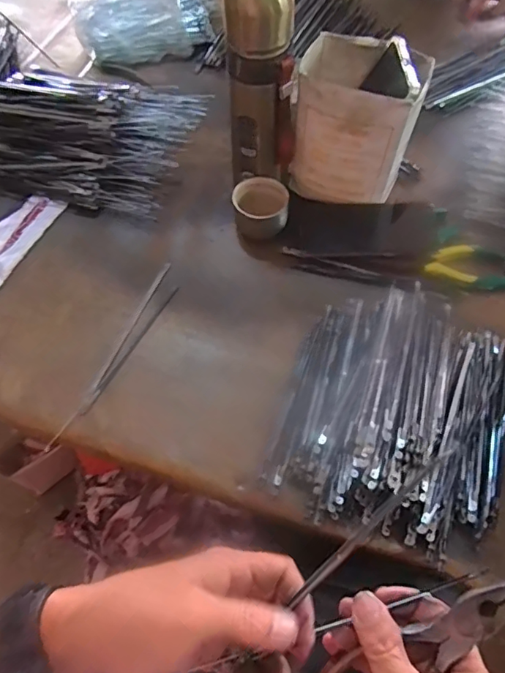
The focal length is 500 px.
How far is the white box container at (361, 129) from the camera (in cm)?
55.3
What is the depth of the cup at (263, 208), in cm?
58.4
